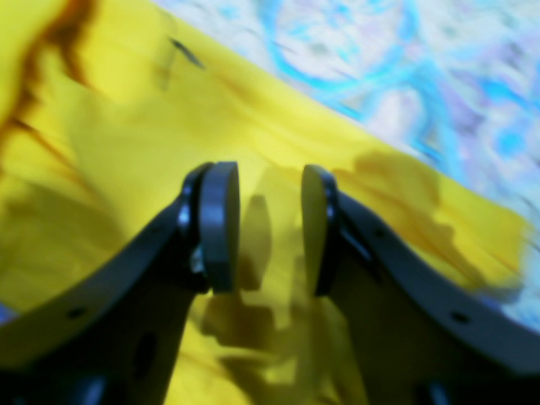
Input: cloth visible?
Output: Yes
